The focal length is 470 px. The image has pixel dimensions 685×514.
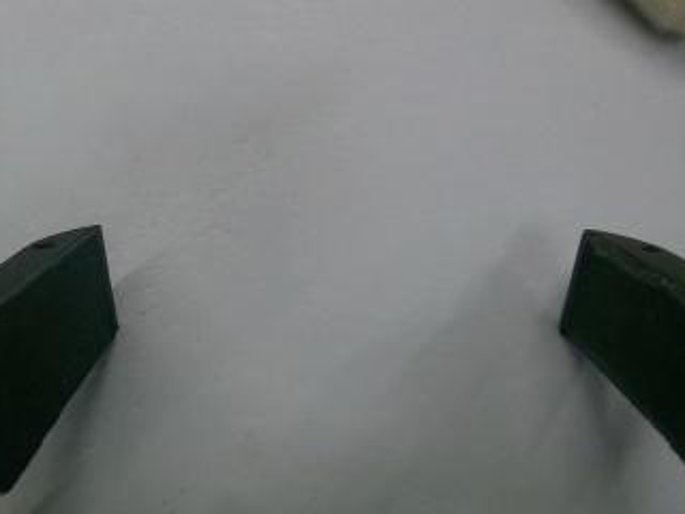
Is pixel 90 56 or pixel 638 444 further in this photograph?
pixel 90 56

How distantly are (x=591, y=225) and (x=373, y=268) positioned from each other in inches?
2.13

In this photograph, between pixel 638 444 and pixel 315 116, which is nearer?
pixel 638 444

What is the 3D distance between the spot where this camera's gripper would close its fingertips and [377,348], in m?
0.023

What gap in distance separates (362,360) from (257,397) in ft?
0.073

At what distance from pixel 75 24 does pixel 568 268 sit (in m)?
0.145

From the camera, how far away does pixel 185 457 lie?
0.278ft

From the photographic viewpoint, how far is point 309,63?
0.418 ft

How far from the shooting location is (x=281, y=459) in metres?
0.086

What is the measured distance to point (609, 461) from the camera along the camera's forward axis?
92 mm

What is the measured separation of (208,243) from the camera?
103 millimetres

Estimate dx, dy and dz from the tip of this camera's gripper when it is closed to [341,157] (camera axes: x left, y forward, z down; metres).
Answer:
(0.002, 0.004, -0.027)

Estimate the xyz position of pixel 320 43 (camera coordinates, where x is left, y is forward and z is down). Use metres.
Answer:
(0.007, 0.131, -0.060)

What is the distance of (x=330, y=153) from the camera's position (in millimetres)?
116

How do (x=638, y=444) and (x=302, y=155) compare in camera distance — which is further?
(x=302, y=155)

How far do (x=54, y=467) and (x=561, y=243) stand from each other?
0.116m

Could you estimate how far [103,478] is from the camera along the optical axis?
82 millimetres

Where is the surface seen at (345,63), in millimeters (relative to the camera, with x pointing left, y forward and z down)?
(-1, 129, -54)

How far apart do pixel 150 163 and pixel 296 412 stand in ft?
0.223

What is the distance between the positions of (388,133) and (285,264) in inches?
1.75

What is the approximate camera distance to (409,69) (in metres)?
0.130

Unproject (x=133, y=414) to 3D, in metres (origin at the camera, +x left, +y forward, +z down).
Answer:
(0.040, 0.087, 0.030)

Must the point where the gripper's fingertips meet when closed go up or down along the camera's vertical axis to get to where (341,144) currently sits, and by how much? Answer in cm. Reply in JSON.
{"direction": "up", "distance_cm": 3.0}

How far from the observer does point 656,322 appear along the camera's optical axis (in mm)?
69

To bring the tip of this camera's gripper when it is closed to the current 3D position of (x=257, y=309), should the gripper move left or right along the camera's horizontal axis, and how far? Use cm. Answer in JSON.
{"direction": "left", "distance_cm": 2.0}
